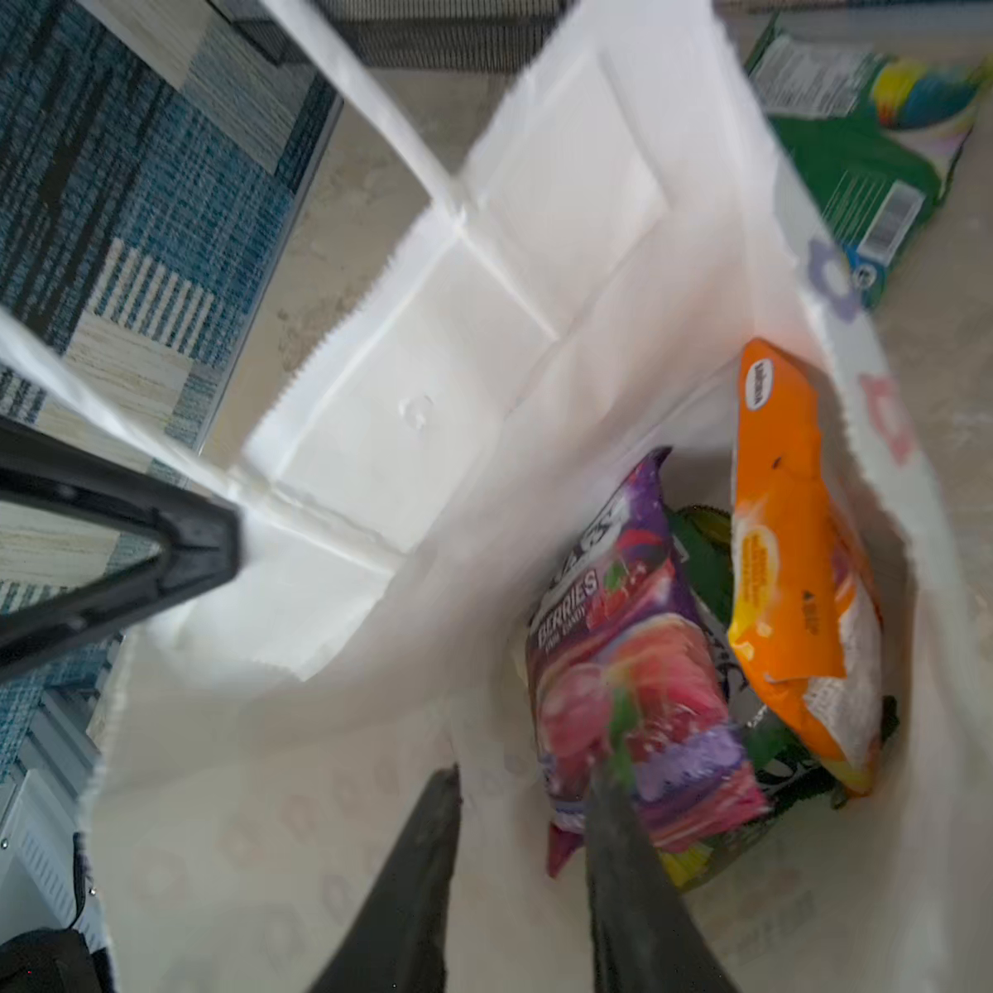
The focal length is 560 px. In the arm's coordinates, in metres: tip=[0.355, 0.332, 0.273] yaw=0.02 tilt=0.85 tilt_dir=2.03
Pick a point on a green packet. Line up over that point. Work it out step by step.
Green packet: at (869, 115)
Going straight down, the gripper lands at: (659, 732)
Error right in the picture: about 0.116 m
Error up in the picture: about 0.292 m
Picture right, in the arm's axes = (cos(yaw), sin(yaw)) = (cos(0.02), sin(0.02)) = (1.000, 0.020)
Picture up, in the arm's axes = (-sin(yaw), cos(yaw)) = (-0.020, 1.000)
Move = error right * picture right + error up * picture up = 0.116 * (1.000, 0.020) + 0.292 * (-0.020, 1.000) = (0.110, 0.294) m
Target = tip + move = (0.355, 0.332) + (0.110, 0.294) = (0.465, 0.626) m
Distance to move = sqrt(0.110^2 + 0.294^2) = 0.314 m
Lined up already (within 0.02 m)? 0.314 >= 0.02, so no
